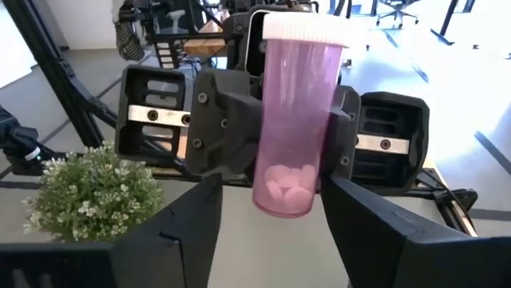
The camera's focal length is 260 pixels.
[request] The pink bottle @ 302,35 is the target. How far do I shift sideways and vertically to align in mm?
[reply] Right by 5 millimetres, then up by 59 millimetres
